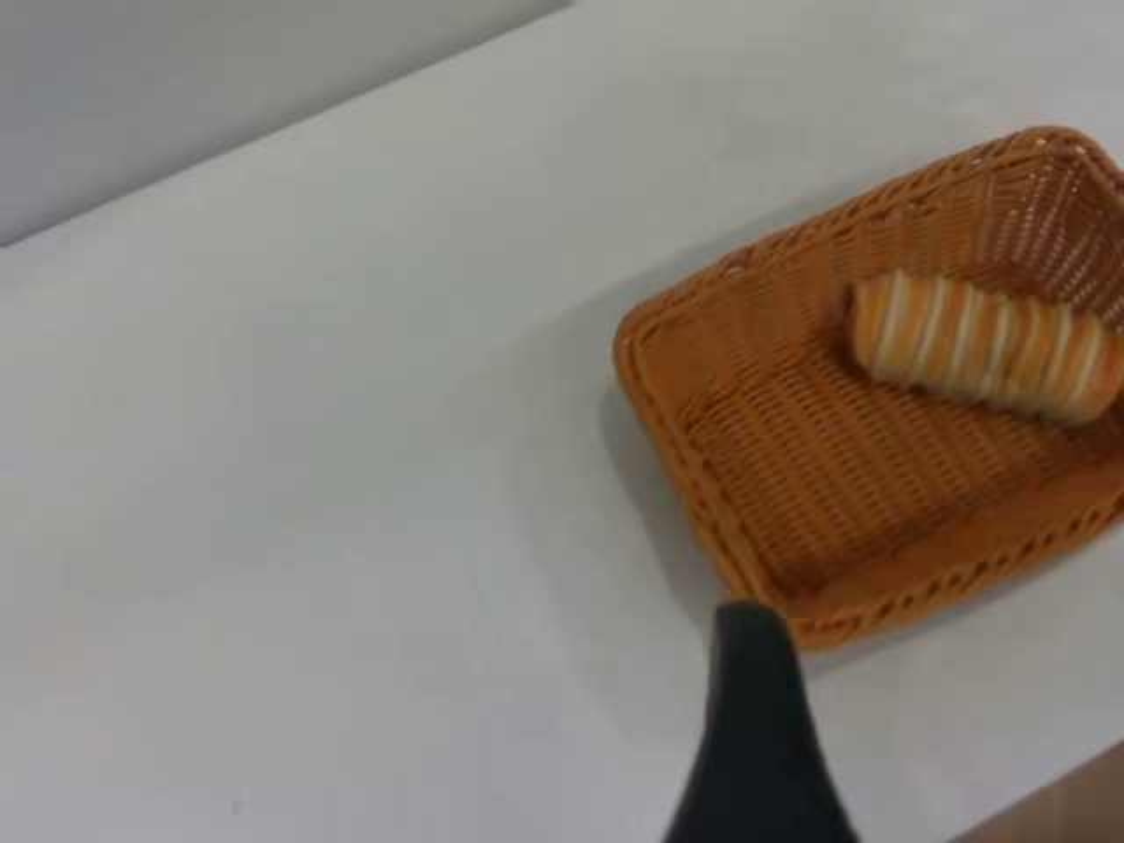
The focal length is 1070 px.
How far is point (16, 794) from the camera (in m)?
0.55
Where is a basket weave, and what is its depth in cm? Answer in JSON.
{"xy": [856, 504], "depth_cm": 59.0}
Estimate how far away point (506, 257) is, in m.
0.68
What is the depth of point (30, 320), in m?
0.67
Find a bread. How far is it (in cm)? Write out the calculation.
Location: (951, 338)
Opposite edges: (972, 401), (998, 293)
Size in the image = √((998 − 972)² + (401 − 293)²) = 111 px
True size ≈ 6.0 cm
Distance = focal length × true size / size in the image = 1070 × 6.0 / 111 = 57.8 cm
